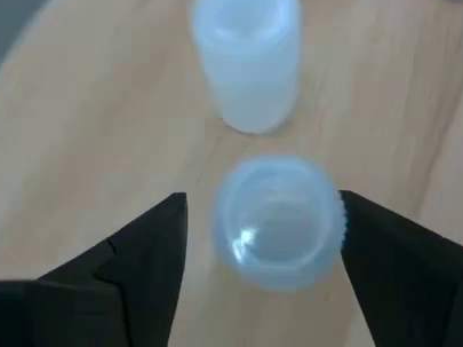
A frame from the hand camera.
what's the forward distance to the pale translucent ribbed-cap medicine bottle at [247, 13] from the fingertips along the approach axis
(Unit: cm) About 1.5 centimeters.
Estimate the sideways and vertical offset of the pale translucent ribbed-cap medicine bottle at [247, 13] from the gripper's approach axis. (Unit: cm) Left by 0.4 centimeters, up by 5.5 centimeters.
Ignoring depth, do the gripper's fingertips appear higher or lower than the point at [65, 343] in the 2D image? Higher.
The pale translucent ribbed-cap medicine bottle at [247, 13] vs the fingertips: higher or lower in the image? Higher.
